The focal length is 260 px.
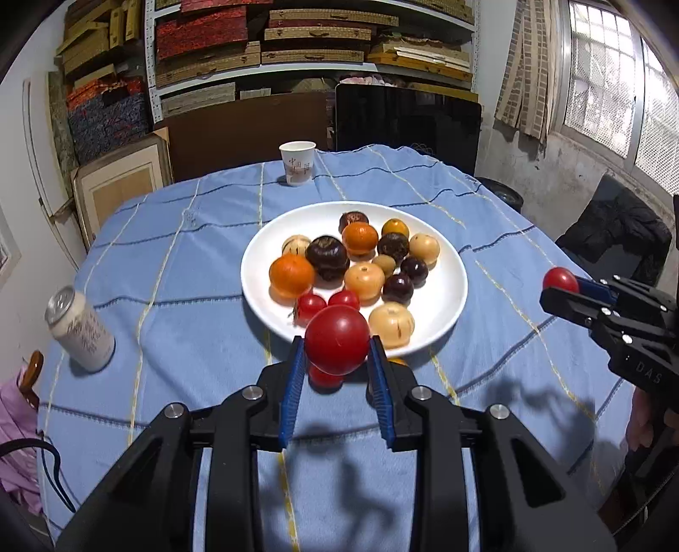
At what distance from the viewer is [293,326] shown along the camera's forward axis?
243mm

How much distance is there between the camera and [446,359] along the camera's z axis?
0.236 m

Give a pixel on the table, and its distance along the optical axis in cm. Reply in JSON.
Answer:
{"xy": [178, 306], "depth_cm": 27.7}

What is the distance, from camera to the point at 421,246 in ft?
1.006

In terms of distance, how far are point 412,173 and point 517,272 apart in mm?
362

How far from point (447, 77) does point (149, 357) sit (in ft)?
6.148

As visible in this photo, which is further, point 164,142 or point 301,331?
point 164,142

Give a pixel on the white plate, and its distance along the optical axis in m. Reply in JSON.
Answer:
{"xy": [446, 297], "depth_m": 0.275}

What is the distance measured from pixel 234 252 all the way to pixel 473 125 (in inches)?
68.80

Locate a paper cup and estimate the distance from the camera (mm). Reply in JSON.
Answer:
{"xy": [297, 162], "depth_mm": 474}

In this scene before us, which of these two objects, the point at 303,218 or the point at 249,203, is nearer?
the point at 303,218

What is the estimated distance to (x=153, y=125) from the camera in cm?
90.8

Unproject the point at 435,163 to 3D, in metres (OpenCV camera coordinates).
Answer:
(0.268, -0.313, 0.614)

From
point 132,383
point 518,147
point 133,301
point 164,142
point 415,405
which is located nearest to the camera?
point 415,405

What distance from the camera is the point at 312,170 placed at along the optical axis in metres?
0.510

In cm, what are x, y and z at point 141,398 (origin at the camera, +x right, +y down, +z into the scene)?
(-19.6, 12.0, 18.9)

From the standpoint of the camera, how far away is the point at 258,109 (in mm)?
1054

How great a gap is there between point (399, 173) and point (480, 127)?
140.4cm

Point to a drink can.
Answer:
[81, 336]

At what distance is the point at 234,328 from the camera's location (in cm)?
26.0

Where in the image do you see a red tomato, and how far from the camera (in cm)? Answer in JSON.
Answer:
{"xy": [336, 339], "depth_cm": 10.6}

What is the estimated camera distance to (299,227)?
0.358 m
